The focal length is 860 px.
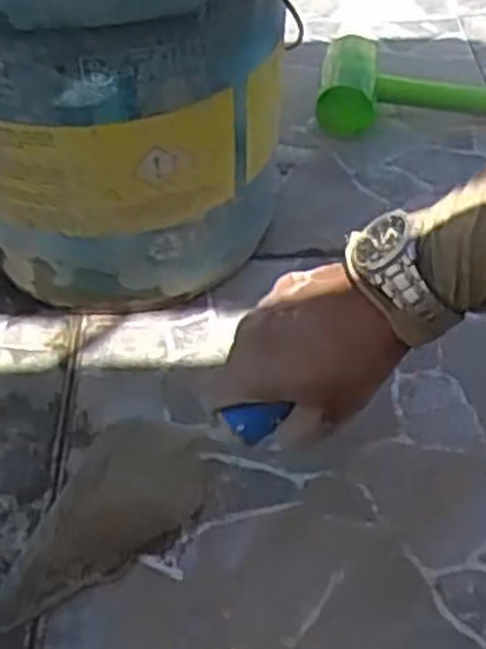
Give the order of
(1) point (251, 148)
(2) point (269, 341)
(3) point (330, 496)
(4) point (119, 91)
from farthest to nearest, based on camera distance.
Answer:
(1) point (251, 148) > (3) point (330, 496) > (4) point (119, 91) > (2) point (269, 341)

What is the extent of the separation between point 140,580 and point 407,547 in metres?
0.172

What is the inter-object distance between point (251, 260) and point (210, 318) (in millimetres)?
80

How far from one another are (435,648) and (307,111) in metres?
0.610

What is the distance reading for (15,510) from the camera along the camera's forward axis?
0.593 metres

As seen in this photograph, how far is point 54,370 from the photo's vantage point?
665 millimetres

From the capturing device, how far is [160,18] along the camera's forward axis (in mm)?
504

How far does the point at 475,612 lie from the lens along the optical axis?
0.540 m

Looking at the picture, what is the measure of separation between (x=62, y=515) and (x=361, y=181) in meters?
0.431

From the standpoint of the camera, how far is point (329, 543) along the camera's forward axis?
573 mm

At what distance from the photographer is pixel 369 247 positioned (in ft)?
1.510

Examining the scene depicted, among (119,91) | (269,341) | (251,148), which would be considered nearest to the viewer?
(269,341)

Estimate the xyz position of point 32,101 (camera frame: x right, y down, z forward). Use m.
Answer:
(-0.134, -0.142, 0.539)

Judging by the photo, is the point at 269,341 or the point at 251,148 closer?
the point at 269,341

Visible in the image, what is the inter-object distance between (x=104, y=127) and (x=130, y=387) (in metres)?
0.205

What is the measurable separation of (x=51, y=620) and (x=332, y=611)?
17.0cm

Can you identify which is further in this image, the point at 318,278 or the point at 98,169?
the point at 98,169

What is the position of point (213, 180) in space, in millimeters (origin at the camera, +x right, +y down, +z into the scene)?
(-22, -107, 629)

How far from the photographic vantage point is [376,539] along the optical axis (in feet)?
1.881

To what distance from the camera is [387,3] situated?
997 mm

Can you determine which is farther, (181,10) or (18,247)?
(18,247)

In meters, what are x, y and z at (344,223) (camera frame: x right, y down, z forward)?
(0.091, -0.092, 0.771)

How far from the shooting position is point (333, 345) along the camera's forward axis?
46.9cm
